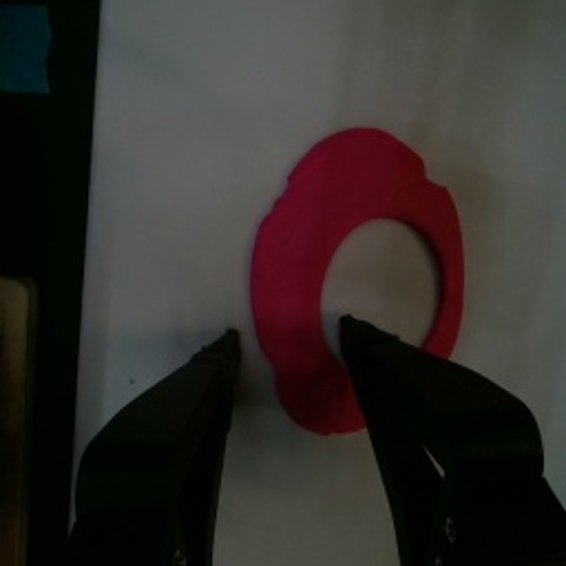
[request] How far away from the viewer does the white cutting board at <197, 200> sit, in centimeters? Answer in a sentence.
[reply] From the lens, the white cutting board at <197, 200> is about 13.9 cm away.
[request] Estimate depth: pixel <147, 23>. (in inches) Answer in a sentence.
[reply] Along the camera's viewing axis, pixel <147, 23> is 5.1 in out.
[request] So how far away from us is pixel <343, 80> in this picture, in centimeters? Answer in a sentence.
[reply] Pixel <343, 80> appears at a camera distance of 13.9 cm.
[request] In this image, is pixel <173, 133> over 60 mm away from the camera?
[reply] yes
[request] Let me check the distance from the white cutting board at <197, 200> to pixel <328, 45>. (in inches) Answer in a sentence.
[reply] The actual distance between the white cutting board at <197, 200> and pixel <328, 45> is close to 2.7 in.
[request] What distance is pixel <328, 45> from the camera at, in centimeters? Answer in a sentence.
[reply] Seen from the camera, pixel <328, 45> lies at a depth of 13.7 cm.
